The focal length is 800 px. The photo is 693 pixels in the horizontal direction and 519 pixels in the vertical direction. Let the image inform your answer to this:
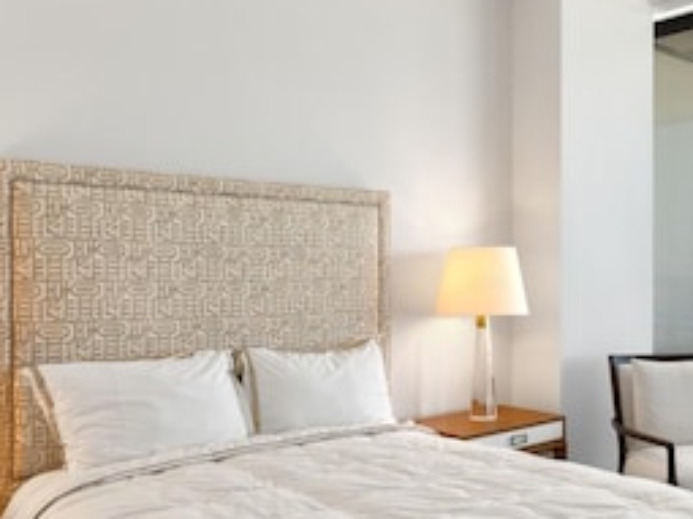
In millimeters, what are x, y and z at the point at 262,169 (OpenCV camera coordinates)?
(-322, -373, 3493)

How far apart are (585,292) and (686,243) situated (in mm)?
946

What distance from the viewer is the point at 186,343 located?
3.19 m

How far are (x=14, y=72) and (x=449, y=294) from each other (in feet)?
6.40

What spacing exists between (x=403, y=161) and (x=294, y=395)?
4.52 ft

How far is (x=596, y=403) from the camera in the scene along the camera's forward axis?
4.14 m

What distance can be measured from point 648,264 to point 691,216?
47 centimetres

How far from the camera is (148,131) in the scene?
322 cm

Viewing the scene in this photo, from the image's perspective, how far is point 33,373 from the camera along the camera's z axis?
284 centimetres

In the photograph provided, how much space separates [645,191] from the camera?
443cm

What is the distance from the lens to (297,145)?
3.59 m

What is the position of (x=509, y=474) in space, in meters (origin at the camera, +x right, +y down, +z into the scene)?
(0.51, 0.66, 2.39)

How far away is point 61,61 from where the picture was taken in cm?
306

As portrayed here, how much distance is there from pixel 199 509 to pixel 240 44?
2.00 meters

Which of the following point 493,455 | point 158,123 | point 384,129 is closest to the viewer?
point 493,455

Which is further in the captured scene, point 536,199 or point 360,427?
point 536,199

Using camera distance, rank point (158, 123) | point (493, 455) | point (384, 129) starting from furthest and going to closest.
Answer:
point (384, 129), point (158, 123), point (493, 455)

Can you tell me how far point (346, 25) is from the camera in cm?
374

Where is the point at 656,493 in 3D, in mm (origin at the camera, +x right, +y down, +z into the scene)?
(872, 658, 2113)

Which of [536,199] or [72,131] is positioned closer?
[72,131]

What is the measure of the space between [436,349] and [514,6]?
191 cm

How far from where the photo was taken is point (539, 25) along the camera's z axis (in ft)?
13.6
